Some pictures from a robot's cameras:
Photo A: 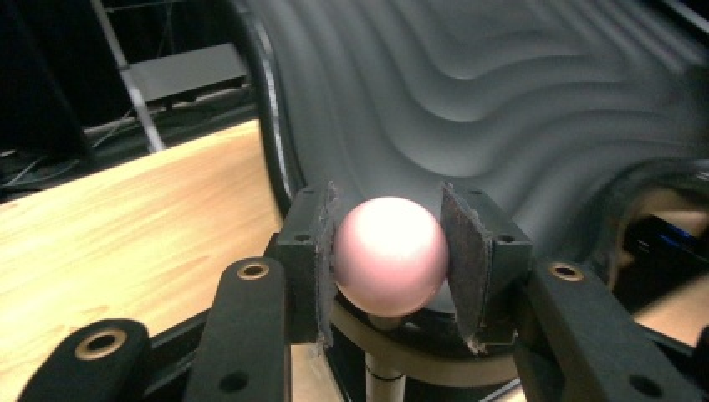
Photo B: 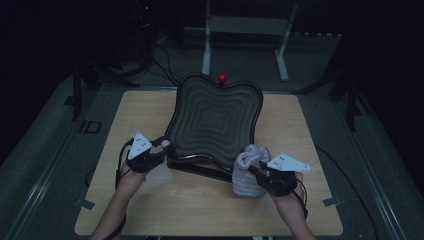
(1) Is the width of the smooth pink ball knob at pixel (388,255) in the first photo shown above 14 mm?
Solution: Yes.
